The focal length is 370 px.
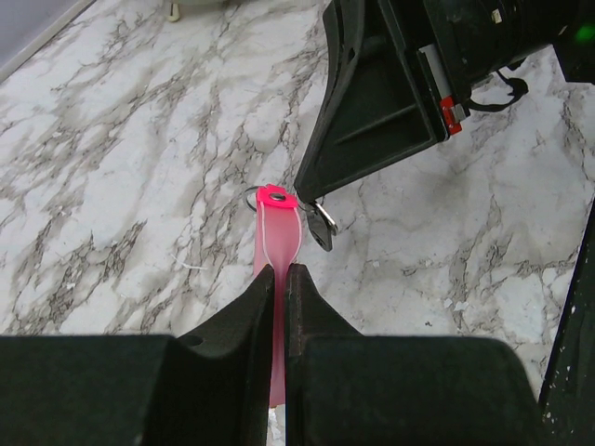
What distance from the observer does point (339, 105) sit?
19.9cm

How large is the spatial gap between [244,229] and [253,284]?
24.2 centimetres

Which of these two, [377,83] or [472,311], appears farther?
[472,311]

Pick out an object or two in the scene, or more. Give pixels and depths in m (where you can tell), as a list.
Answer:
- tiny dark black-headed key (323, 226): 0.210 m
- marbled white counter (122, 167): 0.403 m
- slim pink-red plastic strip keyring (277, 233)

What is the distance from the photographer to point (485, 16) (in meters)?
0.202

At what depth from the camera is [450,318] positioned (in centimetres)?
30.0

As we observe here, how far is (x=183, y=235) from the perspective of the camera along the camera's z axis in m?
0.358

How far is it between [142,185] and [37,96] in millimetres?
229

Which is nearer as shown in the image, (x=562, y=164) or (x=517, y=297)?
(x=517, y=297)

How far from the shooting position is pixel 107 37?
510 millimetres

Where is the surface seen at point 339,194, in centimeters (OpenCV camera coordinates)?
(3.8, -3.3, 36.1)

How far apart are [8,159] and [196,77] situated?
0.792ft

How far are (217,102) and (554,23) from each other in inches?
13.09

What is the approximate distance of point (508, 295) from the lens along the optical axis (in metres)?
0.304

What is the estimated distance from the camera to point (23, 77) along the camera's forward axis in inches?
19.23

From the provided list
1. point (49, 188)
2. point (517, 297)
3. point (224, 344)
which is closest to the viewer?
point (224, 344)

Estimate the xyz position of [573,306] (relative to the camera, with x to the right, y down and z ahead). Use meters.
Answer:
(0.223, 0.064, 0.295)

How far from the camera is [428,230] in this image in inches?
13.23
